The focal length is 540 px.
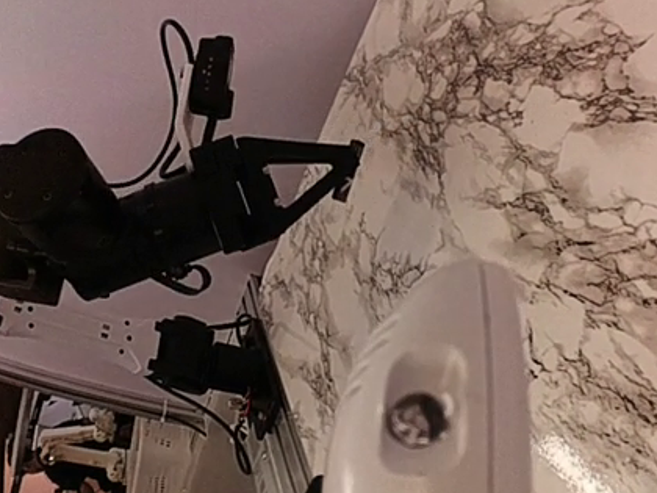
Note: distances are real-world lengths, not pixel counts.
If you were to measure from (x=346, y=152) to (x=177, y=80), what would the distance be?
1.559ft

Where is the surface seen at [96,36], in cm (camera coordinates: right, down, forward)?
(-33.5, -28.9, 67.8)

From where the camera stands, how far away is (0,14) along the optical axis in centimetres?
62.7

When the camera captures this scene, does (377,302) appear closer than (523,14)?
No

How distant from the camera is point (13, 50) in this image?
65.0 centimetres

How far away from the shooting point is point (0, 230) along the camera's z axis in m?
0.320

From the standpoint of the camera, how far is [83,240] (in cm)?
28.9

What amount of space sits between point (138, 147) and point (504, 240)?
23.23 inches

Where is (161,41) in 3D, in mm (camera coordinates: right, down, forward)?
(-240, -284, 700)

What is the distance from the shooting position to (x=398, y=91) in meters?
0.535

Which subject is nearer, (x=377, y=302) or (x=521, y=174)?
(x=521, y=174)

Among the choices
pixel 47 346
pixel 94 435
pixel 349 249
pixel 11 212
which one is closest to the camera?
pixel 11 212

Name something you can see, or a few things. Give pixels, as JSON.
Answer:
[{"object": "remote control", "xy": [437, 460]}]

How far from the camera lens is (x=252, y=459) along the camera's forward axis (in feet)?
2.103

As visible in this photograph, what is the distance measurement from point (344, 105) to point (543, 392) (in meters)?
0.500

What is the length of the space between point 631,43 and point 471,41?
0.186m

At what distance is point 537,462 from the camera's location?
9.68 inches

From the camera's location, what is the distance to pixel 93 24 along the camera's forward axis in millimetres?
671
